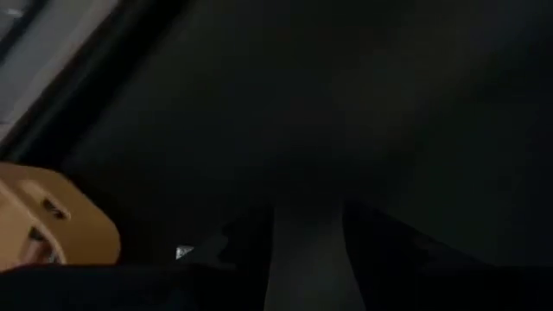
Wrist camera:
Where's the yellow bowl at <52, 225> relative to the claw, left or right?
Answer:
Left.
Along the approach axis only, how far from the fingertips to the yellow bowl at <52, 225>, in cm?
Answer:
Approx. 2.1cm.
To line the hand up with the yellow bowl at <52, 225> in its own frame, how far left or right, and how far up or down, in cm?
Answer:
Left: 12.3cm / down: 2.3cm.
